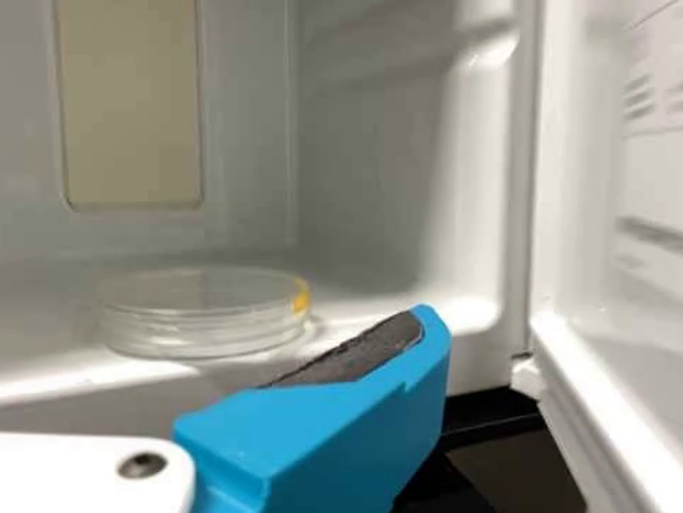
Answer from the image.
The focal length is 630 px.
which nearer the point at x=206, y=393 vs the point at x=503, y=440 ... the point at x=206, y=393
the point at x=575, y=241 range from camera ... 9.7 in
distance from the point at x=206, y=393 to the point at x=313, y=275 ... 7.0 in
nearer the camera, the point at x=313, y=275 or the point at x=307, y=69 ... the point at x=313, y=275
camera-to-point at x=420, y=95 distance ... 13.4 in
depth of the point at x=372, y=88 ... 15.3 in
